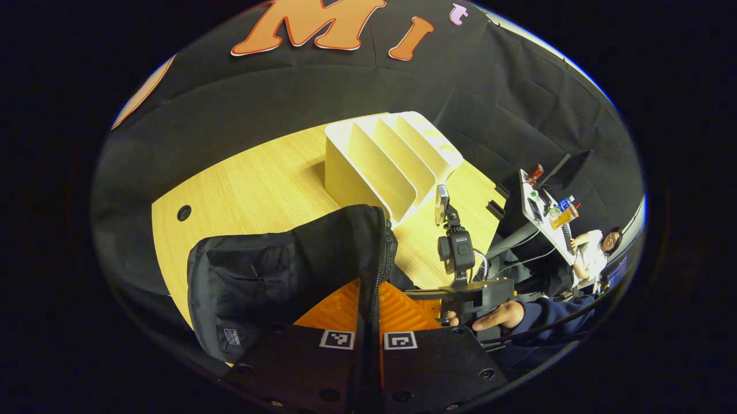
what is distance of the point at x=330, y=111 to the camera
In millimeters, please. 609 mm
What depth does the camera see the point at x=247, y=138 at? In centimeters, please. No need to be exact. 46 cm
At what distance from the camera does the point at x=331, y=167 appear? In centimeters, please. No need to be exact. 38 cm
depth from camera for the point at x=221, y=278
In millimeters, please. 229 mm
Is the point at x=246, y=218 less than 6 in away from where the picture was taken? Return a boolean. False
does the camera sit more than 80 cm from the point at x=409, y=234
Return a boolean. False
